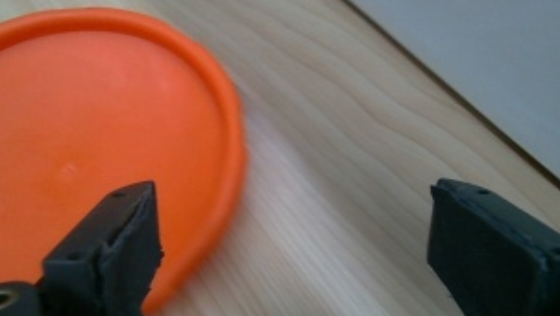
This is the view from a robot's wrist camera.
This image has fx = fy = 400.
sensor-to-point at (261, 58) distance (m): 0.20
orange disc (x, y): (43, 148)
